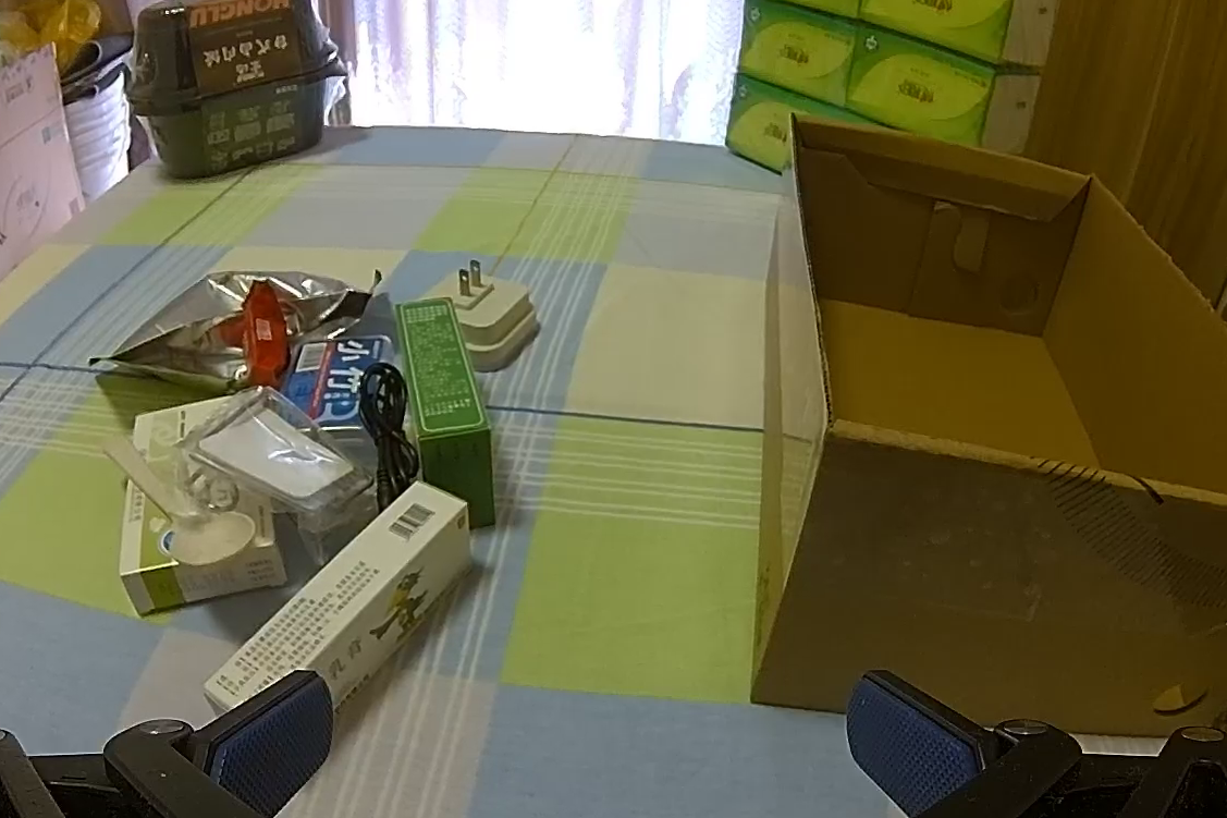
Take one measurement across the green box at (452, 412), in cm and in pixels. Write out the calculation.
Actual size: about 3.0 cm
Endpoints: (410, 421), (482, 407)
Size in pixels = sqrt((482 - 410)^2 + (421 - 407)^2) = 73 px
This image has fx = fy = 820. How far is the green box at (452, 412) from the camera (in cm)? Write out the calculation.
Depth = focal length * actual size / size in pixels = 820 * 3.0 / 73 = 33.7 cm
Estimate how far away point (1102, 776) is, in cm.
7.4
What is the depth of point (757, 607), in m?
0.333
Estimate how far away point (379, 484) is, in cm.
34.0
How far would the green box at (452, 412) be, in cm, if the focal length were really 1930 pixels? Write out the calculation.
Depth = focal length * actual size / size in pixels = 1930 * 3.0 / 73 = 79.3 cm
